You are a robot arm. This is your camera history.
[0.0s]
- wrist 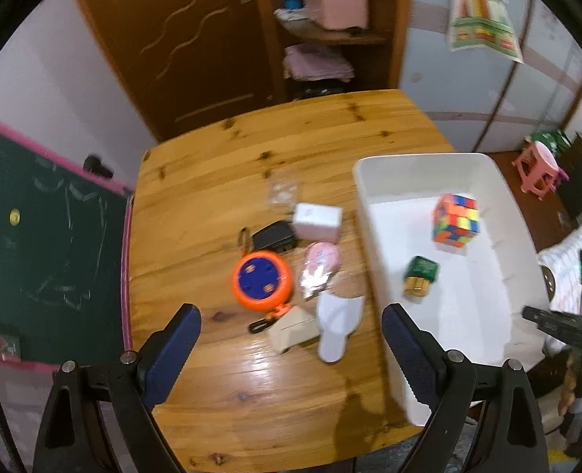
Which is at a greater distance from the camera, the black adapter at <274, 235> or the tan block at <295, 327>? The farther one is the black adapter.
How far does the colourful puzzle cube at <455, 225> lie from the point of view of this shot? Somewhere near 10.4in.
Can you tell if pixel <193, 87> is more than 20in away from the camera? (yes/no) Yes
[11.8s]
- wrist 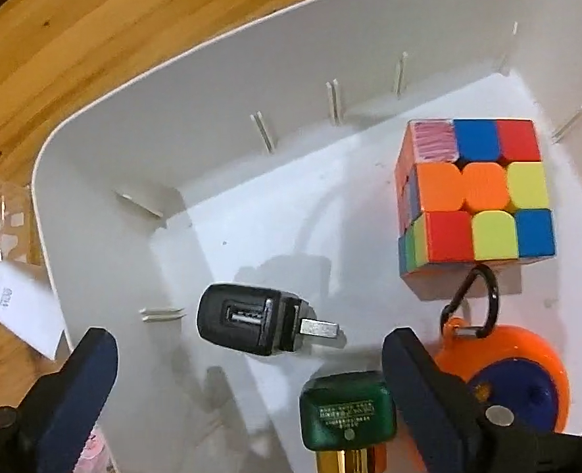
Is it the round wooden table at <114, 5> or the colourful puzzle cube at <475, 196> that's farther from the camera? The round wooden table is further.
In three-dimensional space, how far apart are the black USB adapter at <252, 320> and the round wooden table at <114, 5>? Looks like 10.3in.
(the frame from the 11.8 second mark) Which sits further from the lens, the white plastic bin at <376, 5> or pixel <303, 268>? Pixel <303, 268>, I'd say.
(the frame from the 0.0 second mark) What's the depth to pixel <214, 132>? It's about 18.6in away.
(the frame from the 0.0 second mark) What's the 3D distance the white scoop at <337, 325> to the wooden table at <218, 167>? I get 13.4in.
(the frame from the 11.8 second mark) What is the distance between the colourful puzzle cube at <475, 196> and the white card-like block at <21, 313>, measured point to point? That's roughly 7.7in.
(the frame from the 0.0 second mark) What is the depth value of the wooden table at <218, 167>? It's 16.7in away.
